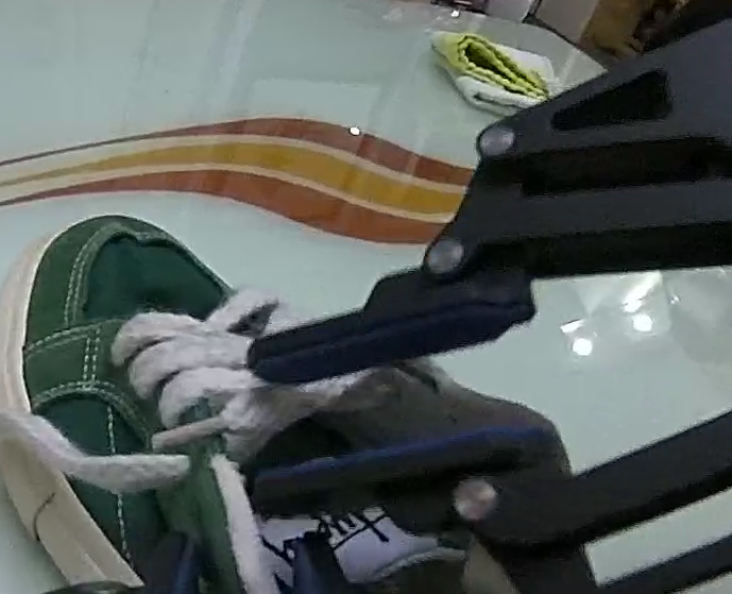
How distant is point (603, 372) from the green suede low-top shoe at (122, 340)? 27.7 cm.
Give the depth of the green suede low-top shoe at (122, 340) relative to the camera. 20.7 cm.
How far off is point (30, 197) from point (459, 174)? 28.8 cm.
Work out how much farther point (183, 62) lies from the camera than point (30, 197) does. 17.4 cm.
